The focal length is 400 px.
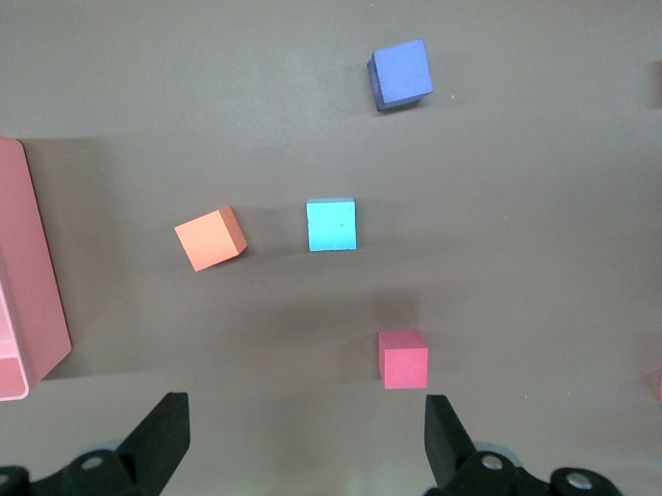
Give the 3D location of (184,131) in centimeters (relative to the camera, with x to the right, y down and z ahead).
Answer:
(-19.5, -15.7, 52.0)

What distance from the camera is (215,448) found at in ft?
2.054

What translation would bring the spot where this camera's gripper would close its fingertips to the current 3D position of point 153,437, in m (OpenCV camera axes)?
(-0.044, -0.006, -0.044)

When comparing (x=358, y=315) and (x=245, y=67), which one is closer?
(x=245, y=67)

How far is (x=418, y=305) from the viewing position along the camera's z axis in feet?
1.910

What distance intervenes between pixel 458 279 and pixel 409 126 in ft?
0.739

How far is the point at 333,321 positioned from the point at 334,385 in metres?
0.104

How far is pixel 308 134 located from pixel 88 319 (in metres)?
0.411

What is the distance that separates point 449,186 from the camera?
54.5cm

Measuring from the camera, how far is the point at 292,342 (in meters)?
0.590

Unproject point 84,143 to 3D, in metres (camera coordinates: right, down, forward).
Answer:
(-0.327, -0.143, 0.519)

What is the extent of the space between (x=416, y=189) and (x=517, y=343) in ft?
0.927

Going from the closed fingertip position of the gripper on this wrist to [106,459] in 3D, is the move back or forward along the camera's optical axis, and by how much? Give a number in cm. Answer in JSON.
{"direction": "back", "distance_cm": 5.9}

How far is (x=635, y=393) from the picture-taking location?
0.625 metres

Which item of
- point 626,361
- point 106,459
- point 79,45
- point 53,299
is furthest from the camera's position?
point 626,361

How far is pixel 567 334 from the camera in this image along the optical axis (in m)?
0.599

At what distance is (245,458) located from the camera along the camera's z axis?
631 millimetres

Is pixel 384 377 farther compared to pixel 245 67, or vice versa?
pixel 384 377

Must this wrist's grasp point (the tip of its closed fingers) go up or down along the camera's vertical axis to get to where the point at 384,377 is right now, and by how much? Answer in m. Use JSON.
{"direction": "down", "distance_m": 0.108}

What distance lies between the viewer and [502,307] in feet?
1.923

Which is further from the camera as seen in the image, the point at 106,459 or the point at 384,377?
the point at 384,377

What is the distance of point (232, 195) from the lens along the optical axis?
540 mm

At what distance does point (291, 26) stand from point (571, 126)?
38.9 cm

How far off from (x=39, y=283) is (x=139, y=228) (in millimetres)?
142

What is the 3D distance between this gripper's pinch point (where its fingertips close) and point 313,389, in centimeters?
46.7

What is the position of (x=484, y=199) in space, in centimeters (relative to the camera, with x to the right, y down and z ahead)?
(20.7, -7.2, 55.1)

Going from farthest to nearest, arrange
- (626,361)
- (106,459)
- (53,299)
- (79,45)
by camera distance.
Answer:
1. (626,361)
2. (53,299)
3. (79,45)
4. (106,459)
